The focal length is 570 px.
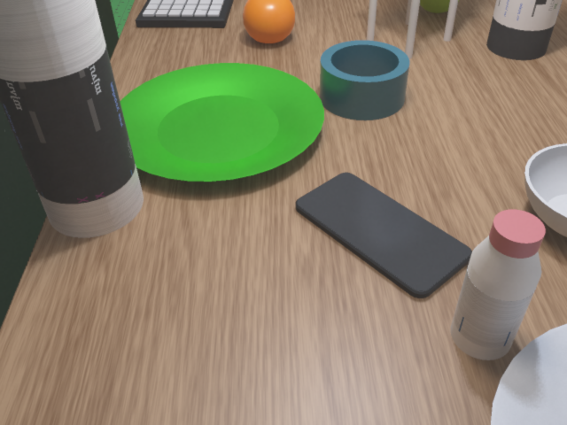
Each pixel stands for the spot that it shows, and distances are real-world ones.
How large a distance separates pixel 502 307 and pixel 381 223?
0.154 meters

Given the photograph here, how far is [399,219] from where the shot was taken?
1.649ft

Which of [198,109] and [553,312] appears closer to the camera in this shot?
[553,312]

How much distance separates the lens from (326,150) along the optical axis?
0.595m

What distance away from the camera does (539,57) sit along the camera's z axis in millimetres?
733

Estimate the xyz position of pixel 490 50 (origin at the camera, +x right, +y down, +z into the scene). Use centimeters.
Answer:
(27.3, -21.5, 75.1)

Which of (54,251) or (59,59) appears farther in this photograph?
(54,251)

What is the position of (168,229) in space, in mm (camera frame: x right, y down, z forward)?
(-103, 16, 511)

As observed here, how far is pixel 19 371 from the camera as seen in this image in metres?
0.406

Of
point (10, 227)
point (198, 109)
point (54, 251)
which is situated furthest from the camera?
point (10, 227)

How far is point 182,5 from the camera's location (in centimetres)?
84.3

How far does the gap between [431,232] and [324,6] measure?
510 millimetres

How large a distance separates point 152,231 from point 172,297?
0.268ft

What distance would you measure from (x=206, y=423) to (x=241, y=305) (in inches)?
3.92

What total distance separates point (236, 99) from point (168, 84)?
0.084m

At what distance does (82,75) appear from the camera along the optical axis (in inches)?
16.37

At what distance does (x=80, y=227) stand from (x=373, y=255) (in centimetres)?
25.5

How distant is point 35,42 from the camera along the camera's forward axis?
0.384 metres

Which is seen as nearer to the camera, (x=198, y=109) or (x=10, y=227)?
(x=198, y=109)

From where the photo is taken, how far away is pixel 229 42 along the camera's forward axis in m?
0.786

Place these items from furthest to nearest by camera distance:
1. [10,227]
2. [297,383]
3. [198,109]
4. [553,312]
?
[10,227], [198,109], [553,312], [297,383]

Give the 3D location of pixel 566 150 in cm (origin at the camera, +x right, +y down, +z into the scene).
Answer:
(26.0, -5.7, 52.2)

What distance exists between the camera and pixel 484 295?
1.199ft
